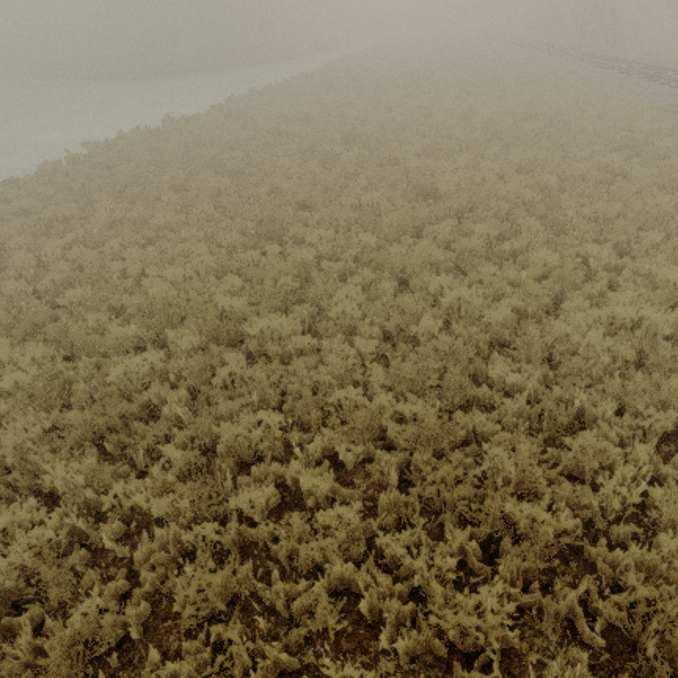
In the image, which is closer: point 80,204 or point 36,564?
point 36,564

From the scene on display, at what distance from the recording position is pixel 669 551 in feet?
16.2

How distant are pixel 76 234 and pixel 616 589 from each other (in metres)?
14.1

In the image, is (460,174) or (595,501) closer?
(595,501)

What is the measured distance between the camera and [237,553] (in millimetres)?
5316

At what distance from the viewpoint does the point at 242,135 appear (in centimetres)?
2083

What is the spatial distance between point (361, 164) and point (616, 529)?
13.7 metres

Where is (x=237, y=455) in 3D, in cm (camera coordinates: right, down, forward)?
(-125, 145, 653)

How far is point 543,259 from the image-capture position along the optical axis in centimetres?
959

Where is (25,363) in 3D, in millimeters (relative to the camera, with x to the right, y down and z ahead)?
(-4853, 348, 8250)

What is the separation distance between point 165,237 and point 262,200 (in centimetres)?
288

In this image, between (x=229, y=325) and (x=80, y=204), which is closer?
(x=229, y=325)

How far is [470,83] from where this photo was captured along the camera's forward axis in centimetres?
2676

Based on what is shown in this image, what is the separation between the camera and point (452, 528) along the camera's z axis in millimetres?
5097

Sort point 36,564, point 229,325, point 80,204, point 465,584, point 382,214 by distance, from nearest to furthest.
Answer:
point 465,584 → point 36,564 → point 229,325 → point 382,214 → point 80,204

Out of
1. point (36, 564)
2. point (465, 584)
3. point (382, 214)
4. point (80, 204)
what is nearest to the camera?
point (465, 584)

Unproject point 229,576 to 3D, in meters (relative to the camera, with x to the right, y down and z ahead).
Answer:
(-1.03, 2.27, 5.05)

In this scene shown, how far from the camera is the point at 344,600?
15.4ft

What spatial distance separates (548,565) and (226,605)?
3132 millimetres

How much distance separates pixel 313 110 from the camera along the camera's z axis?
23.9 meters

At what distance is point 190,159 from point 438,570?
18034 millimetres

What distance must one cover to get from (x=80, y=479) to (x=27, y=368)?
2.84m

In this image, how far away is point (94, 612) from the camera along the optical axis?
4.95 meters
